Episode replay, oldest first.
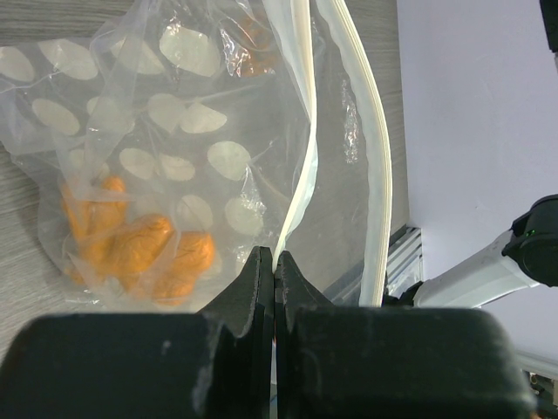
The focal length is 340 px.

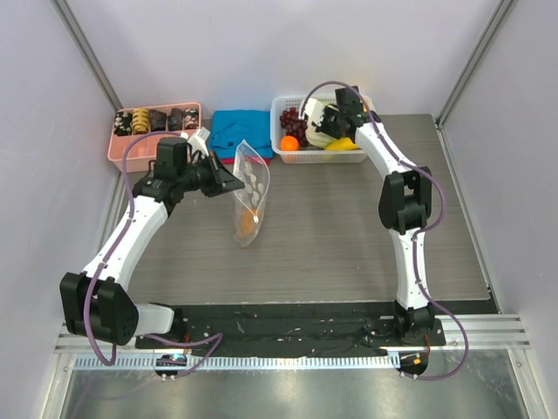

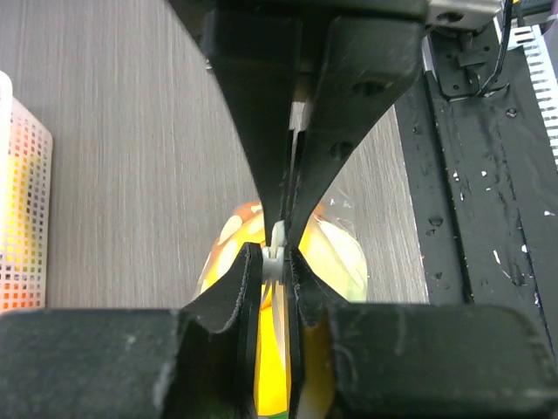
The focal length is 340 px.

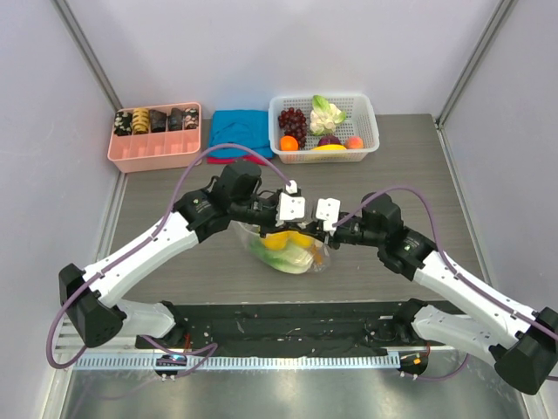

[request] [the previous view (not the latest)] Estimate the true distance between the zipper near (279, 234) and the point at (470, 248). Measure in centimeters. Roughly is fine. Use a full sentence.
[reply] Between the zipper near (279, 234) and the point at (470, 248), the distance is 29 cm.
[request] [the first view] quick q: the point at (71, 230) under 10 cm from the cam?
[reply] nope
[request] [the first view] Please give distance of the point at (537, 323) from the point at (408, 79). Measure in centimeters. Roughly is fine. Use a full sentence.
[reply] The vector from the point at (537, 323) to the point at (408, 79) has a length of 61 cm.
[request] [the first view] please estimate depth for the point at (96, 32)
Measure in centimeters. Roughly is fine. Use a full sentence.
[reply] The depth of the point at (96, 32) is 29 cm.
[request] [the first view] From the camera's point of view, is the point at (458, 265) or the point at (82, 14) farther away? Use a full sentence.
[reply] Given the point at (82, 14) and the point at (458, 265), the farther one from the lens is the point at (458, 265).
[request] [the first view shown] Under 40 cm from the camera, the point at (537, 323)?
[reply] nope
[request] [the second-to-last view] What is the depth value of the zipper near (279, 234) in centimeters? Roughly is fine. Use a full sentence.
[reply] The range from the camera to the zipper near (279, 234) is 15 cm.
